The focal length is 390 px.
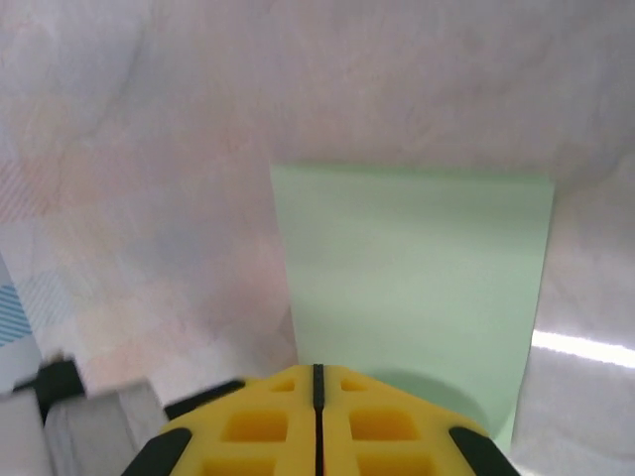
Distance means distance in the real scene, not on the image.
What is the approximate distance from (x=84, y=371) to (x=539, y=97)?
1.668 feet

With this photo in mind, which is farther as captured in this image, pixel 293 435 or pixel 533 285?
pixel 533 285

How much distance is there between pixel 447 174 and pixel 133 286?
9.70 inches

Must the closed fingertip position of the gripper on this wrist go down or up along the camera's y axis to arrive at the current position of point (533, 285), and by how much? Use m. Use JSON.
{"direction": "up", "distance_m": 0.022}

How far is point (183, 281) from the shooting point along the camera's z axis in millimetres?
237

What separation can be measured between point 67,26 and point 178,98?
0.351ft

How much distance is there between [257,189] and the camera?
0.17 m

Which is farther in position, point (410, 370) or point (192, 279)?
point (192, 279)

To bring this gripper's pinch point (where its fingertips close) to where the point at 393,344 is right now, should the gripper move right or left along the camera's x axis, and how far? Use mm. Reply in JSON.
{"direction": "right", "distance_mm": 30}

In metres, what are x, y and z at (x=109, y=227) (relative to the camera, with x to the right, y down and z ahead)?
(-0.146, -0.009, 0.278)

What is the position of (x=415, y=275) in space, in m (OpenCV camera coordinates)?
(0.036, 0.012, 0.135)

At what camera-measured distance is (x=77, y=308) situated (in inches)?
15.21

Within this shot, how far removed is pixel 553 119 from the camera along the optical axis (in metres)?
0.10

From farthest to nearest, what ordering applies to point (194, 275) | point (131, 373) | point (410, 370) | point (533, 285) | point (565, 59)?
point (131, 373) → point (194, 275) → point (410, 370) → point (533, 285) → point (565, 59)

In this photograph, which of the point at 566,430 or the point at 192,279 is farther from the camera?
the point at 192,279

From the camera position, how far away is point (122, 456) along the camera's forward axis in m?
0.09

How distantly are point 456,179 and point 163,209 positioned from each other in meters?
0.17

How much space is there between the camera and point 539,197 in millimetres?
104

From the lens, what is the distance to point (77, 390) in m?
0.10

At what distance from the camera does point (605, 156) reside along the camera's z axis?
9.2cm

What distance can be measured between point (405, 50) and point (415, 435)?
0.10 metres

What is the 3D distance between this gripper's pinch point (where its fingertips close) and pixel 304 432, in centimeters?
3.1

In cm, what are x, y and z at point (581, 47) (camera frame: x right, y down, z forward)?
(6.2, -4.4, 8.9)

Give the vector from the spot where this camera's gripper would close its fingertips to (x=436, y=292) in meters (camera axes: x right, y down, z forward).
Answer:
(0.040, -0.017, 0.040)

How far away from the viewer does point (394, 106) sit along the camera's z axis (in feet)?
0.40

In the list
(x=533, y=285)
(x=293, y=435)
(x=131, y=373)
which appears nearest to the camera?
(x=293, y=435)

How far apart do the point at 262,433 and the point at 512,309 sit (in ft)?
0.28
